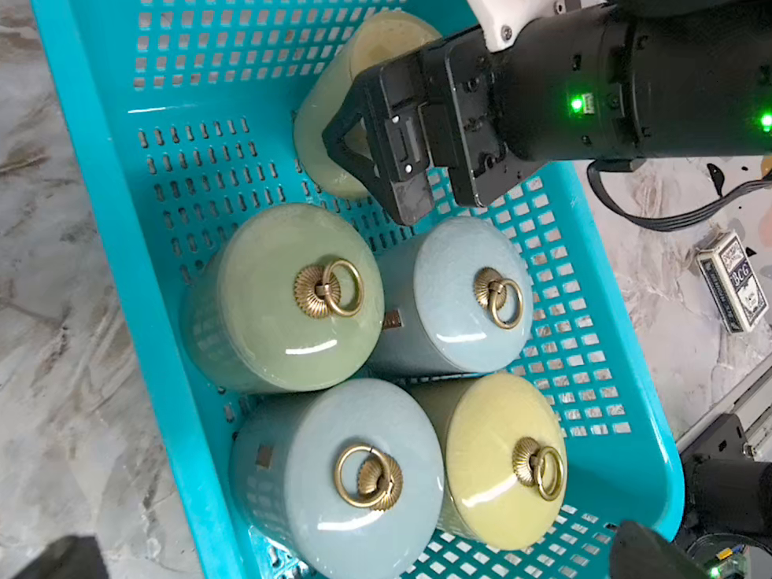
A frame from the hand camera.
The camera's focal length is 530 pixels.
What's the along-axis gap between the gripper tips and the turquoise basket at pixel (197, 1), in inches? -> about 8.5 in
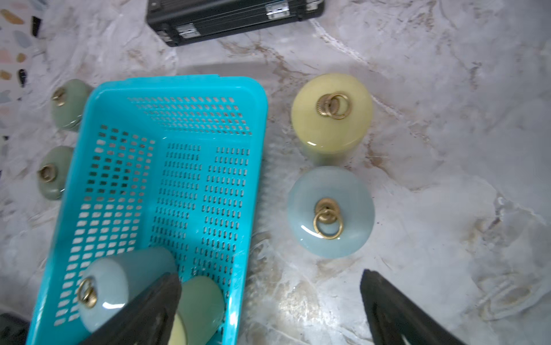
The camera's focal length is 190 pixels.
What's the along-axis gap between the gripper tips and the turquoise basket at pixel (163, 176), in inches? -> about 9.3 in
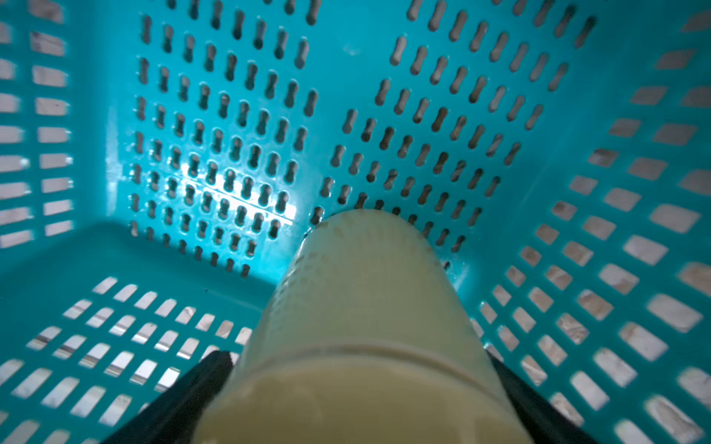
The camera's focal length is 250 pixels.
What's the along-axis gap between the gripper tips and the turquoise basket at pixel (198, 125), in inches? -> about 2.6 in
